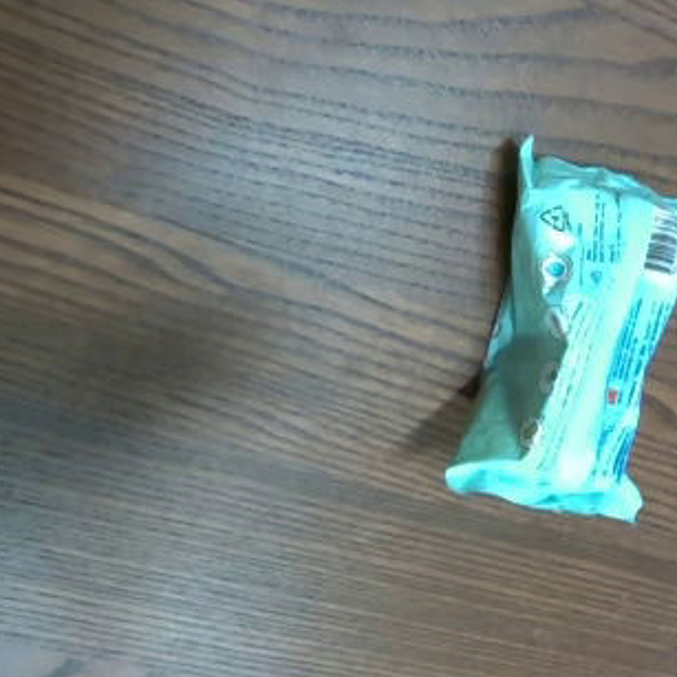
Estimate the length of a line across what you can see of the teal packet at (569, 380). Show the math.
Physical size ~ 12.2 cm
Edge pixels: (540, 508), (617, 175)
Size in the image = sqrt((617 - 540)**2 + (508 - 175)**2) = 342 px
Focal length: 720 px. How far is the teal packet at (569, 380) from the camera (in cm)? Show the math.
Depth = focal length * physical size / size in the image = 720 * 12.2 / 342 = 25.7 cm
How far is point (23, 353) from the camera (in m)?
0.23
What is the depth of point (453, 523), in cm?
28.5
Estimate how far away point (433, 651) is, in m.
0.30
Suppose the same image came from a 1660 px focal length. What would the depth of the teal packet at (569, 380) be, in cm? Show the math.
Depth = focal length * physical size / size in the image = 1660 * 12.2 / 342 = 59.2 cm
